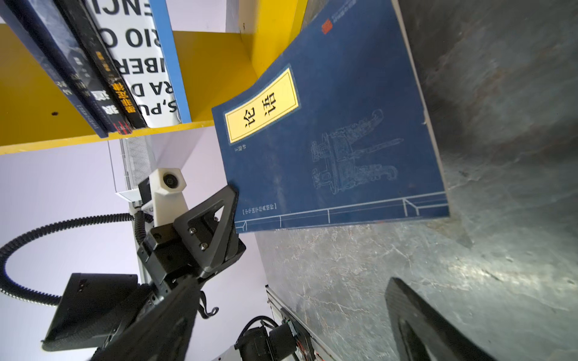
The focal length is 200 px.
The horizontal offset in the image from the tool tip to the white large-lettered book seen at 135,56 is 14 cm to the left.
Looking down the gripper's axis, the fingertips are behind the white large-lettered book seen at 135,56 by 15 cm.
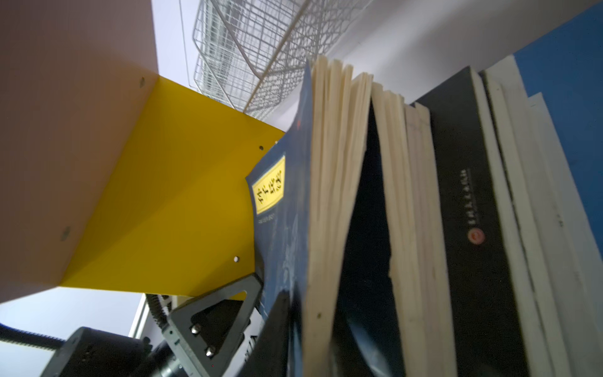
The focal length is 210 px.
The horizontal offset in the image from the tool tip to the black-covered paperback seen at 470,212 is 8 cm to the right.
